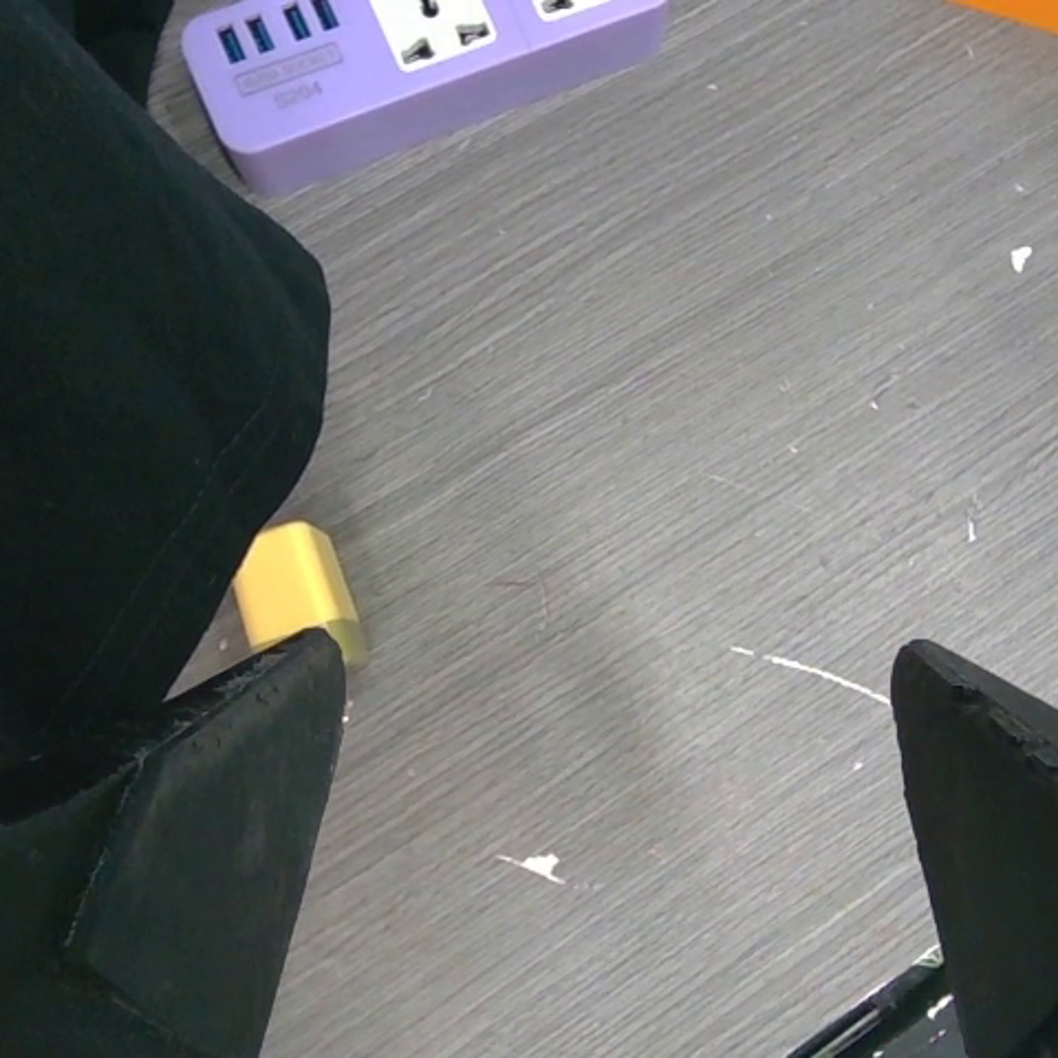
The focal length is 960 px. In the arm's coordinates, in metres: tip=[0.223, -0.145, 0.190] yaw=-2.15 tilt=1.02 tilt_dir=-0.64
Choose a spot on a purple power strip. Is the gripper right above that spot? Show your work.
Purple power strip: at (424, 56)
Spot straight below the gripper: (563, 660)
Offset right in the image ≈ -0.049 m
Offset up in the image ≈ 0.192 m
Image right, in the arm's axes = (cos(yaw), sin(yaw)) = (cos(-2.15), sin(-2.15)) = (-0.547, -0.837)
Image up, in the arm's axes = (-sin(yaw), cos(yaw)) = (0.837, -0.547)
Move = offset right * image right + offset up * image up = -0.049 * (-0.547, -0.837) + 0.192 * (0.837, -0.547) = (0.188, -0.064) m
Goal = tip + move = (0.223, -0.145) + (0.188, -0.064) = (0.411, -0.209) m
Distance to move = sqrt(0.188^2 + (-0.064)^2) = 0.199 m
Lined up (within 0.02 m)? 0.199 >= 0.02, so no
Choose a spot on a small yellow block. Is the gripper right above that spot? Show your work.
Small yellow block: at (298, 585)
Spot straight below the gripper: (563, 660)
Offset right in the image ≈ -0.079 m
Offset up in the image ≈ 0.020 m
Image right, in the arm's axes = (cos(yaw), sin(yaw)) = (cos(-2.15), sin(-2.15)) = (-0.547, -0.837)
Image up, in the arm's axes = (-sin(yaw), cos(yaw)) = (0.837, -0.547)
Move = offset right * image right + offset up * image up = -0.079 * (-0.547, -0.837) + 0.020 * (0.837, -0.547) = (0.060, 0.055) m
Goal = tip + move = (0.223, -0.145) + (0.060, 0.055) = (0.283, -0.090) m
Distance to move = sqrt(0.060^2 + 0.055^2) = 0.081 m
Lined up (within 0.02 m)? 0.081 >= 0.02, so no
